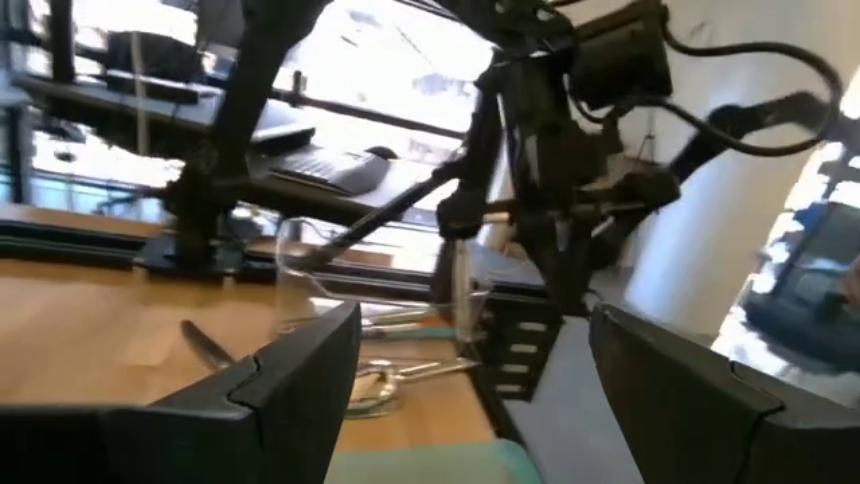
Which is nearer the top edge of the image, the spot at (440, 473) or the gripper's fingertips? The gripper's fingertips.
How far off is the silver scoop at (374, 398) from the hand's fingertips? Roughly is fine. Roughly 37 cm.
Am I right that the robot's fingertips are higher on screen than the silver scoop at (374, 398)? Yes.
